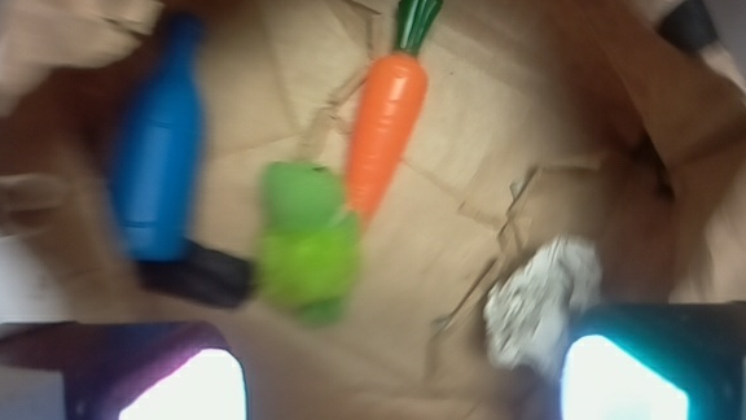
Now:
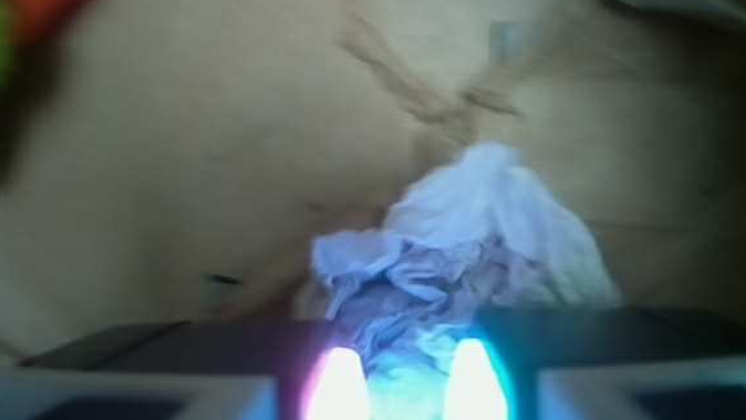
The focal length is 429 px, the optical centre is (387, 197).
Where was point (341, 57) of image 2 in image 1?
[459, 216]
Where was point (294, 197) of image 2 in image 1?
[459, 273]
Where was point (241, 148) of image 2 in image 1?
[434, 262]
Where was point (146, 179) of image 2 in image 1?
[402, 288]
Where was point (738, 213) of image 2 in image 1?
[623, 216]
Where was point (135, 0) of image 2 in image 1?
[379, 222]
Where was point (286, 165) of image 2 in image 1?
[452, 262]
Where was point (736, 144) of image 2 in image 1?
[611, 193]
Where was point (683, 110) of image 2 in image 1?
[586, 189]
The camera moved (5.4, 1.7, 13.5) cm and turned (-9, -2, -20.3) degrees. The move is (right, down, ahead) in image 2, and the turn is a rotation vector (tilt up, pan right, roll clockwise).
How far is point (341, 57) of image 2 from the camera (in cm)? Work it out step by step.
Same point in image 1: (459, 216)
Lens distortion: small
With the camera's turn undone = (459, 216) rotated by (9, 2, 20.3) degrees = (475, 176)
Disparity in x = 475 − 341 = 134 px
Pixels from centre = 475 − 387 = 88 px
Depth = (focal length × move right − pixels from centre × move ahead) ÷ disparity = (429 × 5.4 − 88 × 13.5) ÷ 134 = (2316.6 − 1188) ÷ 134 = 1128.6 ÷ 134 = 8.4 cm
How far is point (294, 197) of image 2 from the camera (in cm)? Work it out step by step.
Same point in image 1: (459, 273)
Lens distortion: small
With the camera's turn undone = (459, 273) rotated by (9, 2, 20.3) degrees = (454, 229)
Disparity in x = 454 − 294 = 160 px
Pixels from centre = 454 − 387 = 67 px
Depth = (focal length × move right − pixels from centre × move ahead) ÷ disparity = (429 × 5.4 − 67 × 13.5) ÷ 160 = (2316.6 − 904.5) ÷ 160 = 1412.1 ÷ 160 = 8.8 cm
